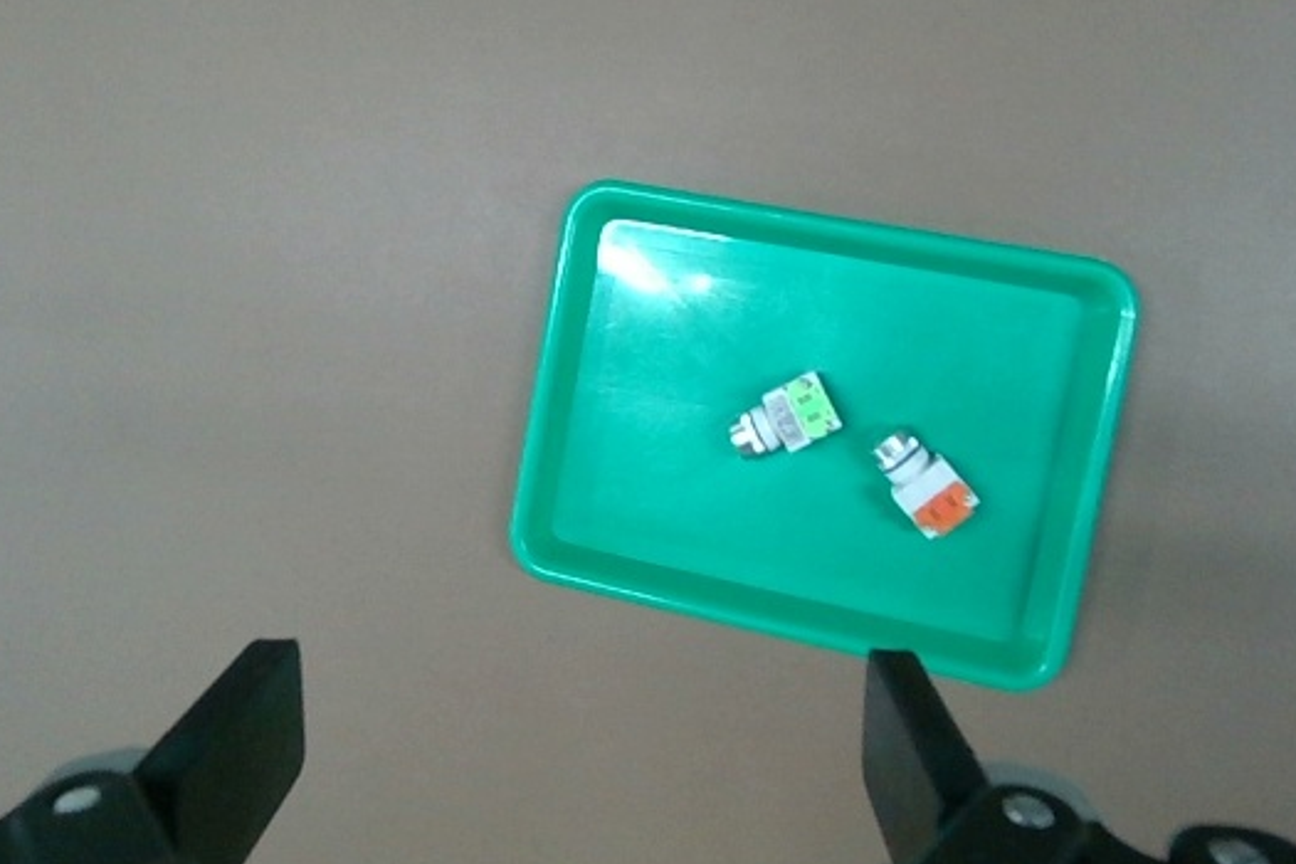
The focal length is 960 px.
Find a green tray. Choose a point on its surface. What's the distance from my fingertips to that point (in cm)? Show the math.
Where the fingertips would meet: at (584, 705), depth ≈ 16.4 cm
Green tray: at (694, 302), depth ≈ 60.0 cm
Forward = object depth - fingertip depth = 60.0 - 16.4 = 43.6 cm
Right of the fingertips ≈ 4.2 cm
Down from the fingertips ≈ -8.8 cm
Distance = sqrt(forward^2 + right^2 + down^2) = sqrt(43.6^2 + 4.2^2 + (-8.8)^2) = 44.7 cm
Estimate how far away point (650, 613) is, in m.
0.612
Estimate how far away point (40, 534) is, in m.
0.690
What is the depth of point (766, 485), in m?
0.596
